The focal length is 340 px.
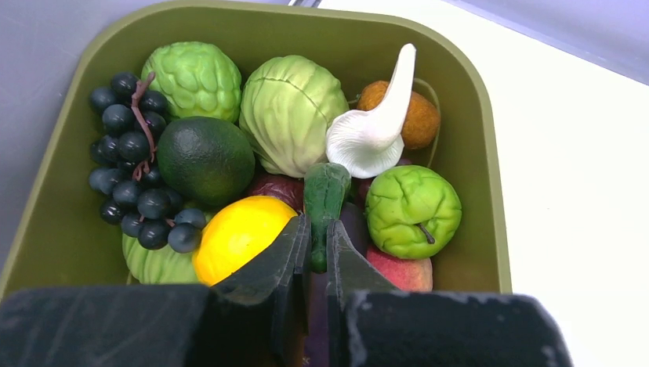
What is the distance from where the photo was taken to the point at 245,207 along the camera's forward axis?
0.672 ft

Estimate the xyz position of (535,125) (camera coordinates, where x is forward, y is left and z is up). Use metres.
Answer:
(0.414, -0.262, 0.072)

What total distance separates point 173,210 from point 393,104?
159mm

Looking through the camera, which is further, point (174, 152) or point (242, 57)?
point (242, 57)

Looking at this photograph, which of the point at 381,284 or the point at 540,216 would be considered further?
the point at 540,216

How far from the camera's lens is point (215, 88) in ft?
0.805

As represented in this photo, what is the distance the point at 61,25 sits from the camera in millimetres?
209

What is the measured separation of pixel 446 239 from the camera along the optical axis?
0.754 feet

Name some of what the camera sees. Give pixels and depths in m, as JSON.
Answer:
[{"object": "white mushroom", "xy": [371, 136], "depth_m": 0.234}, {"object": "eggplant", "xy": [354, 224], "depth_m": 0.241}, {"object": "lemon", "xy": [237, 234], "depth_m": 0.197}, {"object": "wrinkled green fruit", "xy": [411, 206], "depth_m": 0.223}, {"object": "cabbage", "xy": [289, 113], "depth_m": 0.242}]

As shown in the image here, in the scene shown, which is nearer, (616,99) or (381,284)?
(381,284)

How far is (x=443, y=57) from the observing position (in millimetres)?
243

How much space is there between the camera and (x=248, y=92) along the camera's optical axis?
25.8 cm

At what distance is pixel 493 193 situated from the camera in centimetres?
20.5

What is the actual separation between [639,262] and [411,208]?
0.331 m

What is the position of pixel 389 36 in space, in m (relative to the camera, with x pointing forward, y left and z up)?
(0.250, -0.048, 0.108)

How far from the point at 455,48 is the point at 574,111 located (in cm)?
29.2

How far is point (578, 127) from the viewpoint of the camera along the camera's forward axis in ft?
1.362

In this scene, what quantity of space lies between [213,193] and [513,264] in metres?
0.319
